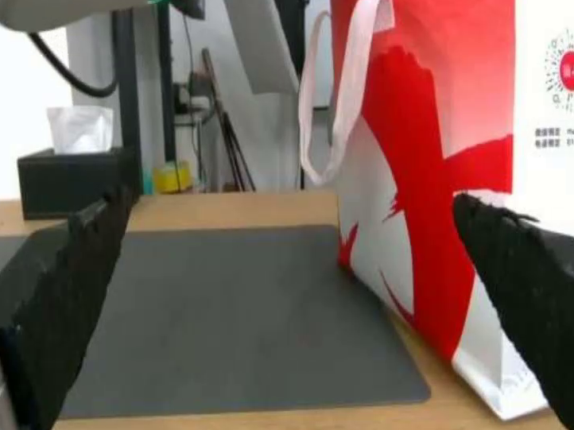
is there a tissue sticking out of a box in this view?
Yes, at the left.
nearer the camera? pixel (289, 200) or pixel (479, 75)
Pixel (479, 75)
is pixel (65, 145) behind pixel (219, 356) depth-wise
Yes
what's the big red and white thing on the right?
It's a carrier bag with a light-coloured strap handle.
depth of the bag @ (425, 154)
Give it in metres.
0.307 m
What distance separates the dark mat @ (219, 304) from the camera (metres)?
0.442 m
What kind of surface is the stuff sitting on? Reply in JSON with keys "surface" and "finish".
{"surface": "tabletop", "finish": "light wood"}
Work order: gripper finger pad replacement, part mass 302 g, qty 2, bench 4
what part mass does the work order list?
302 g
